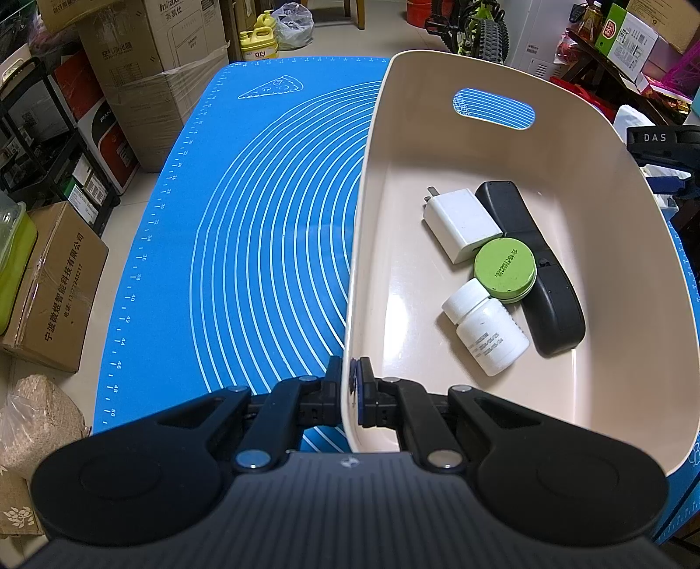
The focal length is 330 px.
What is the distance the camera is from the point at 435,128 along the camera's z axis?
27.6 centimetres

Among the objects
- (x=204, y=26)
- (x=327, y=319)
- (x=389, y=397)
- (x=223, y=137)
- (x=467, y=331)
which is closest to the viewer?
(x=389, y=397)

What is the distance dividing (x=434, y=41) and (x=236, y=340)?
198.6cm

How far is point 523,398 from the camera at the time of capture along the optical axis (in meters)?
0.209

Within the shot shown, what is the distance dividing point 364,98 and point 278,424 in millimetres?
404

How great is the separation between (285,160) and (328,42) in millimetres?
1600

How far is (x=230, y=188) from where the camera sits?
11.56 inches

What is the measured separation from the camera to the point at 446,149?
0.292m

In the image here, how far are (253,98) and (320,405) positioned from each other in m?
0.409

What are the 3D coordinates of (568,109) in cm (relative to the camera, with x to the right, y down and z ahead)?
(20.0, -16.2, 22.0)

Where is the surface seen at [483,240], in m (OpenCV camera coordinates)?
(0.102, -0.034, 0.239)

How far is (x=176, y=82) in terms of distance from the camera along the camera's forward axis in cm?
65.0

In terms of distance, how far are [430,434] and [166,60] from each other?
0.931 meters

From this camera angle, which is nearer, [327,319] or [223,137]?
[327,319]

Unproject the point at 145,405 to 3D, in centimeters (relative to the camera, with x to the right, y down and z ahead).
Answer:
(-15.6, 9.1, 20.0)

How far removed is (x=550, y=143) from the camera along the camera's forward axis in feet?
0.841

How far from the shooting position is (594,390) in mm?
197

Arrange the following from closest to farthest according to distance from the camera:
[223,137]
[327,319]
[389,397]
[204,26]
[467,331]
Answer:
[389,397] < [467,331] < [327,319] < [223,137] < [204,26]

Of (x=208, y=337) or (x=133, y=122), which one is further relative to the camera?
(x=133, y=122)

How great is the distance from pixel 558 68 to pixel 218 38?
4.465ft

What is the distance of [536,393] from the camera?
0.210 metres

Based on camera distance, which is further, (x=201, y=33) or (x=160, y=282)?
(x=201, y=33)

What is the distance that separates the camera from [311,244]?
0.874ft
